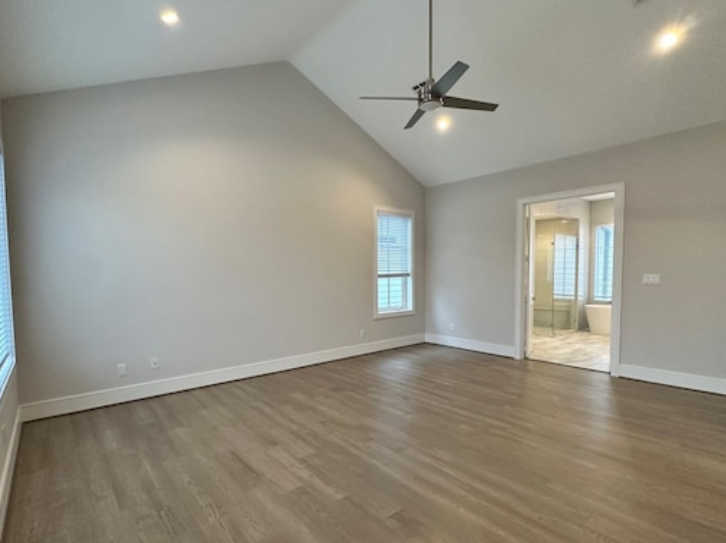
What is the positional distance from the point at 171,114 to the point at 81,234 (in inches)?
58.4

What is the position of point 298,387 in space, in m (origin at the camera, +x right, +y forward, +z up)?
(-0.69, 4.28, -1.25)

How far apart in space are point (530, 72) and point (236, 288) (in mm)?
3718

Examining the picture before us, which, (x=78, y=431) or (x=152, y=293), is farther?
(x=152, y=293)

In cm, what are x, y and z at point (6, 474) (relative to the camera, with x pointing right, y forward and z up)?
(-209, 228, -119)

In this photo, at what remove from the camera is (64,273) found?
11.9 feet

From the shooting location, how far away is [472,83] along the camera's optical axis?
4365 millimetres

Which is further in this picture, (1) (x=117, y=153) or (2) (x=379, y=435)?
(1) (x=117, y=153)

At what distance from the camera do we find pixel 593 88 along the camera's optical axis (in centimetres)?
402

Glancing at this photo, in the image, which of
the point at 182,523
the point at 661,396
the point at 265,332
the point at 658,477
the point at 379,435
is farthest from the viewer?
the point at 265,332

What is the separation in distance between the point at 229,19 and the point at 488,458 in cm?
394

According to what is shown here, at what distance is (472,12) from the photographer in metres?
3.68

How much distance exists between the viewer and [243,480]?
242 cm

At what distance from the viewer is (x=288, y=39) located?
4307mm

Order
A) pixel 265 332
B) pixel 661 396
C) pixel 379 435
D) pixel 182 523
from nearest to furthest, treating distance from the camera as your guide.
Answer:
pixel 182 523 < pixel 379 435 < pixel 661 396 < pixel 265 332

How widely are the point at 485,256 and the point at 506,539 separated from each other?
14.4 ft

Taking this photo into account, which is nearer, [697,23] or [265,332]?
[697,23]

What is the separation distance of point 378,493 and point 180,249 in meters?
3.18

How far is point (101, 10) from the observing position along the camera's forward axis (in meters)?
2.80

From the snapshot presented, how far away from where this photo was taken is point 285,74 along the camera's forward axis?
5.05 metres

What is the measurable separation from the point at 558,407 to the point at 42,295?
4.63m

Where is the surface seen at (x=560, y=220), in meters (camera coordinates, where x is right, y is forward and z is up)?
(3.70, 7.89, 0.94)

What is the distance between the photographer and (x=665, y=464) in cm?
256
